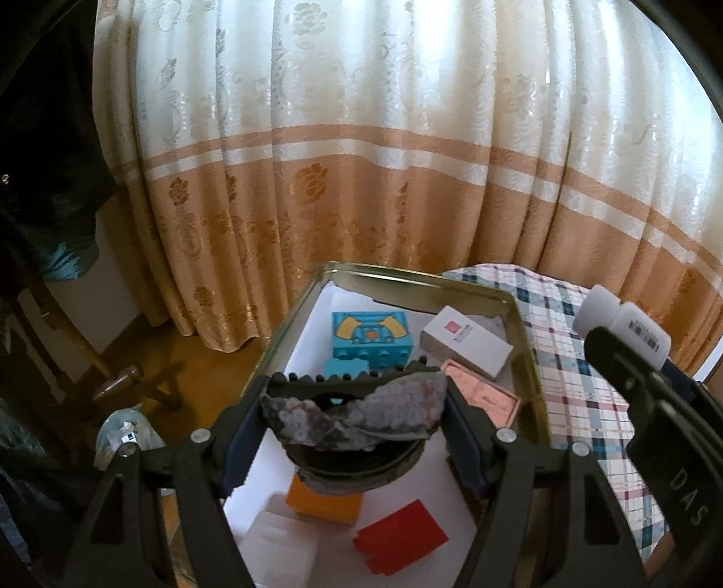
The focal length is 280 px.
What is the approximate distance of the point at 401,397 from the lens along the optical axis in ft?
0.296

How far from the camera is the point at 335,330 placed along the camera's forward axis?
216mm

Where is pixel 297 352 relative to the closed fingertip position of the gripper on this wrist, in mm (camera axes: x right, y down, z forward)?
(-48, 2, 102)

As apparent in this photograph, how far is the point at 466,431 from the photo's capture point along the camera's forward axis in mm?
75

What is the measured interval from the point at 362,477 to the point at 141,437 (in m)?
0.737

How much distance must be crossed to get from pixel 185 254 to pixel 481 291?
769 mm

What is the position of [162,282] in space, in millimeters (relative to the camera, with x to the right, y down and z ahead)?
(-667, -95, 799)

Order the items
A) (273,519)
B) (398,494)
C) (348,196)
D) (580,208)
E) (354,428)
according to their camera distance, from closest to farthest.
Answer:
(354,428)
(273,519)
(398,494)
(580,208)
(348,196)

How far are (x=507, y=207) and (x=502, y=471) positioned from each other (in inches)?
17.57

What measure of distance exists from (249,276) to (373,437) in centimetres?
63.9

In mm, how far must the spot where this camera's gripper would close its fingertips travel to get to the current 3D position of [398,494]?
91

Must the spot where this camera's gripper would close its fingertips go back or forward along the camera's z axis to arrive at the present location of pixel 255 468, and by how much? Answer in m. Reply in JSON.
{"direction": "forward", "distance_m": 0.025}

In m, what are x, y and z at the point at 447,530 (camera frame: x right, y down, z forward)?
(0.059, 0.138, 0.125)

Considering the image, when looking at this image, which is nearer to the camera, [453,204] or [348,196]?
[453,204]

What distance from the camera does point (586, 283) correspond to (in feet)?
1.221

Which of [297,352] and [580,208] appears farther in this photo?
[580,208]

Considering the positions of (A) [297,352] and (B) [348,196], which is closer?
(A) [297,352]

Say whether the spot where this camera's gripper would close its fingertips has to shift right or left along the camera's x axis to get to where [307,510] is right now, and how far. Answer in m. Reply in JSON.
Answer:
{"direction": "left", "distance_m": 0.023}

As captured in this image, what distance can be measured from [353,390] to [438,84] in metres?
0.513

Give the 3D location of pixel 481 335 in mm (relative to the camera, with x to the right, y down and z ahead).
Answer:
(110, 22, 219)

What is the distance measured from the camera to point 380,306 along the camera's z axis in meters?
0.284

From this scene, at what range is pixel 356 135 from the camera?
44.7 cm

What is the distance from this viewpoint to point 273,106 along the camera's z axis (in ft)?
1.236

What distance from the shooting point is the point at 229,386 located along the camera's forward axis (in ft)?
2.837

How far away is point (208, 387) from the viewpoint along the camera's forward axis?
2.794ft

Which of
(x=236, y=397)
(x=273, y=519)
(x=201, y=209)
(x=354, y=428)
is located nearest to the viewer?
(x=354, y=428)

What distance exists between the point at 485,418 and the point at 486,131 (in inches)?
16.24
